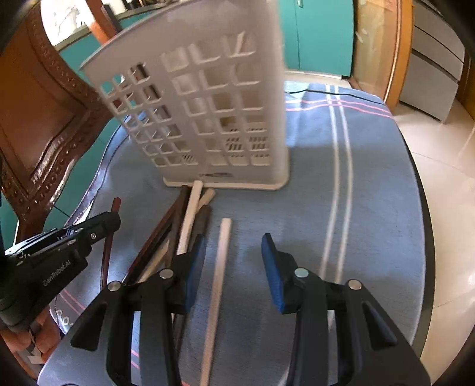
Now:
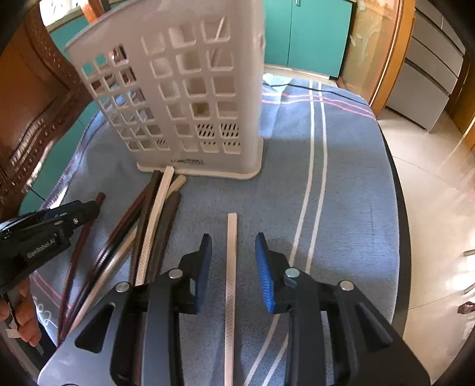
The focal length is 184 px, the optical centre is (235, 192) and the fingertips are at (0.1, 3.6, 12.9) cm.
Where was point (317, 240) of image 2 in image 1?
[346, 245]
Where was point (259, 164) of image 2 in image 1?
[287, 174]
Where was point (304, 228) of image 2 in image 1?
[333, 234]
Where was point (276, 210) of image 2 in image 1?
[306, 218]
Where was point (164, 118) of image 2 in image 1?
[190, 134]
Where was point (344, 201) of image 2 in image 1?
[370, 205]
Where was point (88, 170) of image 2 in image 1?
[112, 187]
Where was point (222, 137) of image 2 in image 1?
[249, 150]
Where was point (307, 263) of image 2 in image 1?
[337, 268]
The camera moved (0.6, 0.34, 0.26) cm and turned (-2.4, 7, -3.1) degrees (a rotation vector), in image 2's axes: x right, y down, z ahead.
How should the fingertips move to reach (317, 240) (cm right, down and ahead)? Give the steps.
Match in image 1: (346, 245)
Lens distortion: too large to triangulate
Estimated depth ≈ 12.7 cm
Right of the camera ≈ 6.3 cm
Down from the camera ≈ 3.6 cm
Offset = (right, down, depth) - fingertips = (6.3, 3.6, 12.7) - (0.1, 3.6, 12.9) = (6.2, 0.0, -0.2) cm
Is that point where the fingertips would close? no
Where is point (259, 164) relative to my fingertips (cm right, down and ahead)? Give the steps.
Match in image 1: (287, 174)
Lens distortion: small
With the camera's turn undone = (287, 174) rotated by (2.4, -7, 3.1) degrees = (265, 169)
Shift in x = 265 - 259 = 6 px, too small to triangulate
Estimated depth ≈ 16.7 cm
Right of the camera = (x - centre x) * depth / focal length = (259 - 235) * 16.7 / 184 = 2.2 cm
Down from the camera = (y - centre y) * depth / focal length = (164 - 192) * 16.7 / 184 = -2.5 cm
Offset = (right, down, depth) - fingertips = (2.2, -2.5, 16.7) - (0.1, 3.6, 12.9) = (2.1, -6.1, 3.8) cm
Is that point where the fingertips would close? no
